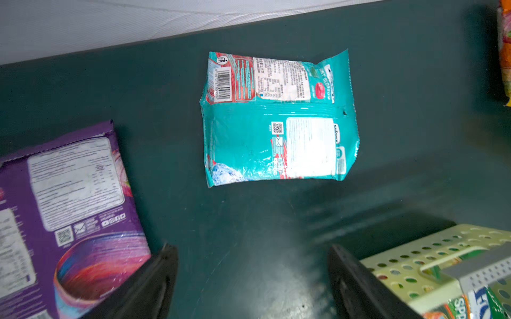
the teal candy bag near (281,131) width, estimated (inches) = 6.6
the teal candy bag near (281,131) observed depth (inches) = 7.2
